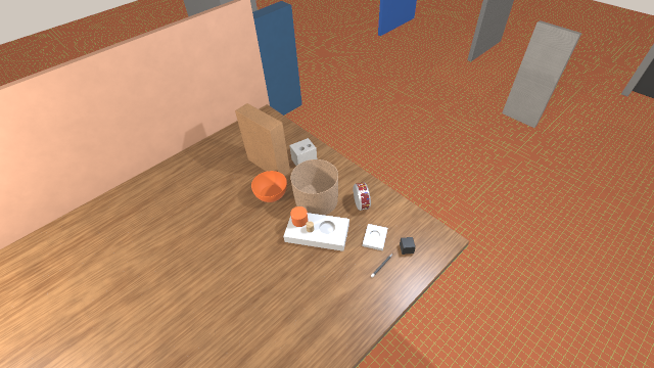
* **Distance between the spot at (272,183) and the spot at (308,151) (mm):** 163 millimeters
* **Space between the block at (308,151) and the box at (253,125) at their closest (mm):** 31 millimeters
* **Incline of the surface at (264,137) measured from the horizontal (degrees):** 90 deg
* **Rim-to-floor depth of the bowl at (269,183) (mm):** 49 millimeters
